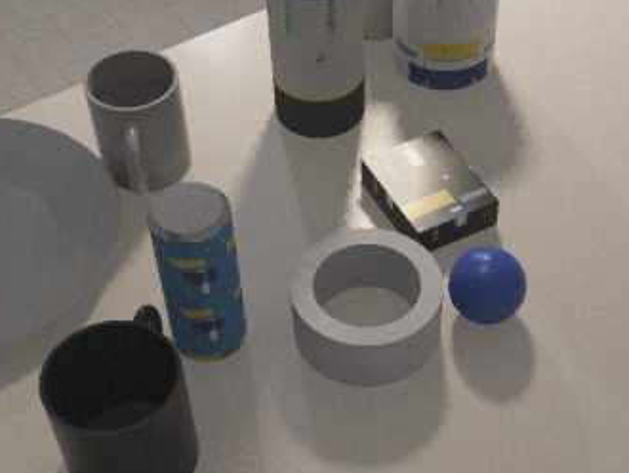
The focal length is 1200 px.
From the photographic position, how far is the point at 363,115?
3.367 feet

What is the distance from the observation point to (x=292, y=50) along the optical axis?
0.948 m

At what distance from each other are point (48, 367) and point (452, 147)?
37.4 centimetres

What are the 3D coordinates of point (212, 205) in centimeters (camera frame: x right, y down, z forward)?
(-6.5, -2.0, 77.6)

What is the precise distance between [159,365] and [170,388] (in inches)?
0.86

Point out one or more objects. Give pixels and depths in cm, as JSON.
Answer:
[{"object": "mug", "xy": [119, 395], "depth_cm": 82.4}, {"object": "can", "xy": [199, 269], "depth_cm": 78.1}, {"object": "box", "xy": [429, 191], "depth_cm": 92.6}]

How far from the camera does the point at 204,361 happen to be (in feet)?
2.800

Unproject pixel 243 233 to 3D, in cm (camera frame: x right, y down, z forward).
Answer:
(-5.5, -0.2, 94.0)

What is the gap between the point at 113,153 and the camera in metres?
0.950

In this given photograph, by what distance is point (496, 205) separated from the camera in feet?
3.015

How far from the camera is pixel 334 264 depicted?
2.853ft

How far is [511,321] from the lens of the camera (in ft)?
2.863

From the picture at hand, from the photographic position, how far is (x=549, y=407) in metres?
0.821

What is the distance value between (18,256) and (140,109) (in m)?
0.145
